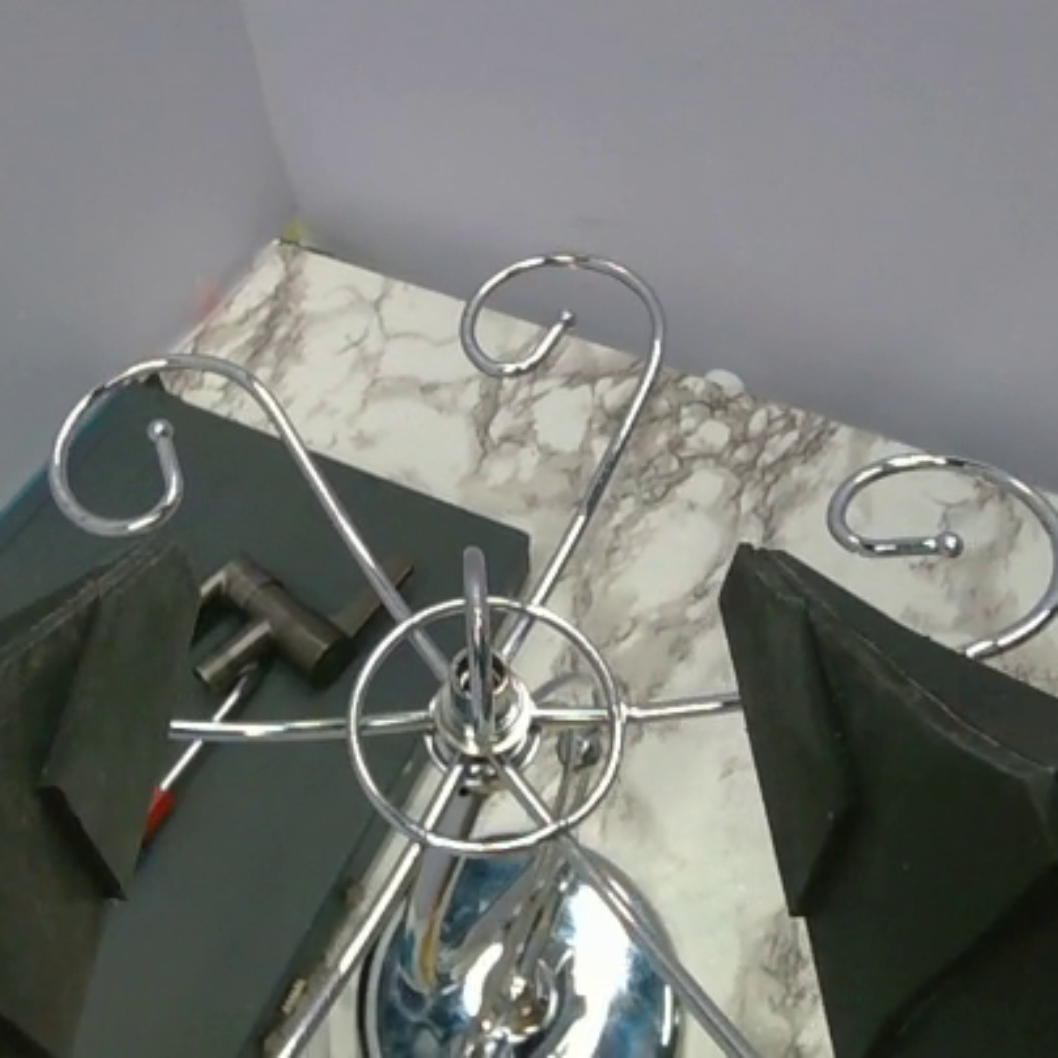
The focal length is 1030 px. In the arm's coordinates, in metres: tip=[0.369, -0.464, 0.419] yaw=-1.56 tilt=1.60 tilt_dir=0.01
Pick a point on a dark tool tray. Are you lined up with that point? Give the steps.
Dark tool tray: at (242, 889)
Spot straight below the gripper: (482, 770)
Gap right in the image ≈ -0.124 m
Gap up in the image ≈ 0.071 m, ignoring height (the point only appears below the landing spot because of the viewpoint)
Image right, in the arm's axes = (cos(yaw), sin(yaw)) = (cos(-1.56), sin(-1.56)) = (0.011, -1.000)
Image up, in the arm's axes = (-sin(yaw), cos(yaw)) = (1.000, 0.011)
Move = gap right × image right + gap up × image up = -0.124 × (0.011, -1.000) + 0.071 × (1.000, 0.011) = (0.070, 0.125) m
New position = tip + move = (0.369, -0.464) + (0.070, 0.125) = (0.439, -0.339) m
Length of the move = √(0.070² + 0.125²) = 0.143 m
Lined up (within 0.02 m)? 0.143 ≥ 0.02, so no
